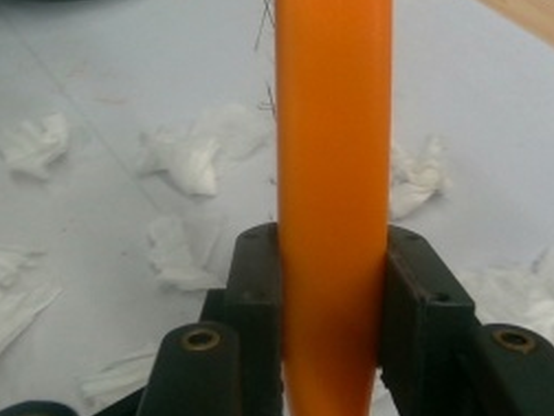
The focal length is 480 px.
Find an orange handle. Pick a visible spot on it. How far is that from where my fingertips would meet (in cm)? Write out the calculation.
Where the fingertips would meet: at (322, 265), depth: about 11.2 cm
Orange handle: at (333, 139), depth: about 8.8 cm
Forward = object depth - fingertip depth = 8.8 - 11.2 = -2.4 cm
Right of the fingertips: about 0.0 cm
Down from the fingertips: about -2.4 cm
Distance = sqrt(forward^2 + right^2 + down^2) = sqrt((-2.4)^2 + 0.0^2 + (-2.4)^2) = 3.4 cm
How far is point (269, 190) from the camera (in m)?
0.264
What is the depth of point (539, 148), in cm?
28.9
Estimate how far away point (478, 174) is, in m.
0.276
